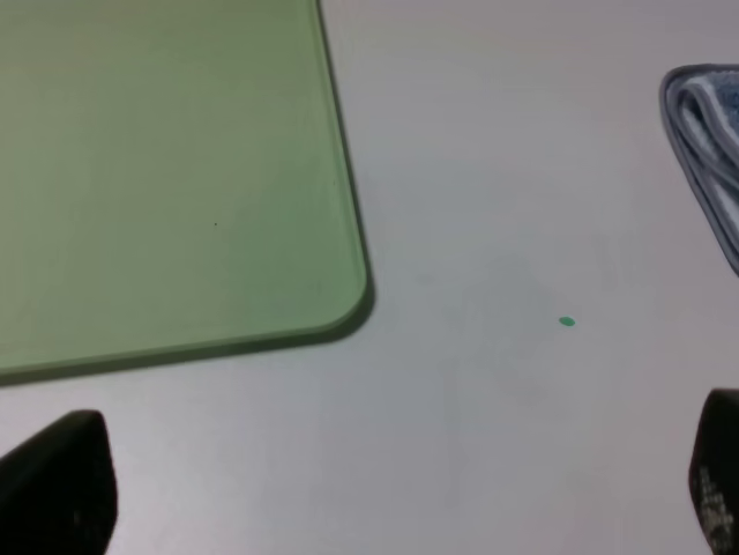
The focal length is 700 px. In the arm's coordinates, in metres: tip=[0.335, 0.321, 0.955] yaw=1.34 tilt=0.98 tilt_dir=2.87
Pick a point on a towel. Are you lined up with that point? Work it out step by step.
Towel: pixel (699, 93)
Going straight down, the gripper lands: below the image
Offset right in the image ≈ 0.221 m
Offset up in the image ≈ 0.308 m
Image right, in the arm's axes = (cos(yaw), sin(yaw)) = (cos(1.34), sin(1.34)) = (0.229, 0.973)
Image up, in the arm's axes = (-sin(yaw), cos(yaw)) = (-0.973, 0.229)
Move = offset right × image right + offset up × image up = 0.221 × (0.229, 0.973) + 0.308 × (-0.973, 0.229) = (-0.249, 0.286) m
New position = tip + move = (0.335, 0.321) + (-0.249, 0.286) = (0.086, 0.607) m
Length of the move = √((-0.249)² + 0.286²) = 0.379 m
Lined up (within 0.02 m)? 0.379 ≥ 0.02, so no
